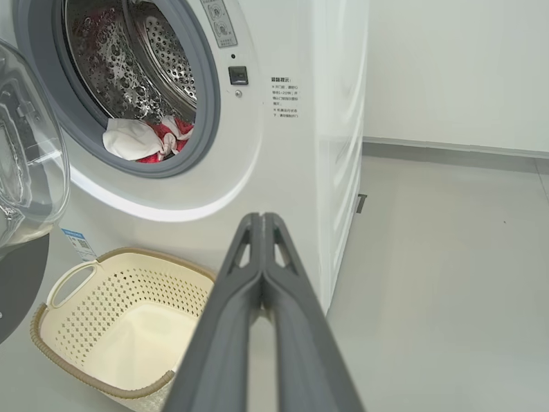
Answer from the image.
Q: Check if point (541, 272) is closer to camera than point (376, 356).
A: no
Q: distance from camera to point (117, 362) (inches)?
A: 22.3
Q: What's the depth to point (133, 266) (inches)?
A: 24.3
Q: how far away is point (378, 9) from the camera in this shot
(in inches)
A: 30.8
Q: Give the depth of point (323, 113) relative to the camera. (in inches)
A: 14.5
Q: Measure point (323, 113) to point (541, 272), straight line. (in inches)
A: 23.9
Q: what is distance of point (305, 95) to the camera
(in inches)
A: 13.9
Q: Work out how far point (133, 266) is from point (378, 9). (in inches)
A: 29.9
